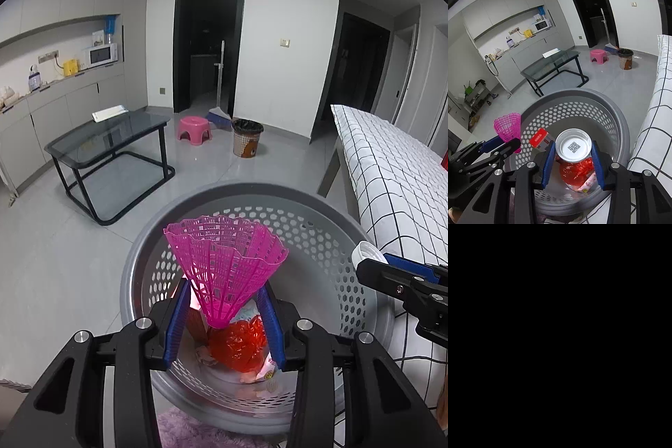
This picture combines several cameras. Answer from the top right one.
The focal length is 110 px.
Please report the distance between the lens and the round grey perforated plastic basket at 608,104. 7.2 inches.
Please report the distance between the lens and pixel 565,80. 66.2 inches.
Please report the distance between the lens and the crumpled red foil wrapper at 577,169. 11.8 inches.
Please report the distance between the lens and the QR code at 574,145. 4.9 inches.
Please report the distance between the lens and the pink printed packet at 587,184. 11.3 inches.
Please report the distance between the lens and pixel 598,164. 2.9 inches.
